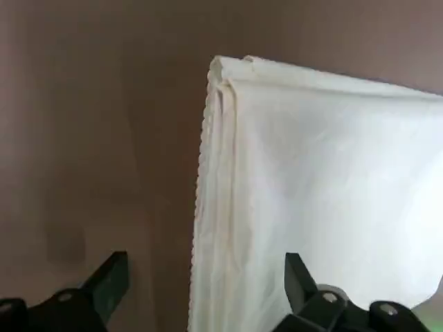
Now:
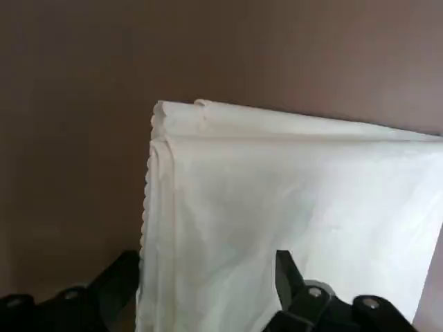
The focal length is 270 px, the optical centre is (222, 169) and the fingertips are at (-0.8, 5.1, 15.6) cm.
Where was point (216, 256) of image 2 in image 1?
[266, 198]
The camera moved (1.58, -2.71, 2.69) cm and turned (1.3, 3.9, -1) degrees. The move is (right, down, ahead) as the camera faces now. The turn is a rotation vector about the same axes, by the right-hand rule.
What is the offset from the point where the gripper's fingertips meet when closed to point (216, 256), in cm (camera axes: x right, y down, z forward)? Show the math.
In image 1: (266, 198)
Lens distortion: small
Without the rotation = (266, 198) rotated by (-1.3, -3.9, 1) degrees = (247, 205)
Parallax in y = 205 − 256 = -51 px
Pixels from centre = 205 − 169 = 36 px
Depth = (focal length × move down − pixels from centre × move ahead) / parallax = (270 × (-2.71) − 36 × 2.69) / (-51) = (-731.7 − 96.84) / (-51) = -828.54 / (-51) = 16.2 cm
Right of the camera = (x − centre x) × depth / focal length = (216 − 222) × 16.2 / 270 = -0.4 cm
Down from the camera = (y − centre y) × depth / focal length = (256 − 169) × 16.2 / 270 = 5.2 cm
From the fingertips = (right, down, depth) − fingertips = (-0.4, 5.2, 16.2) − (-0.8, 5.1, 15.6) = (0.4, 0.1, 0.6) cm
Would the fingertips close on that exact spot? maybe
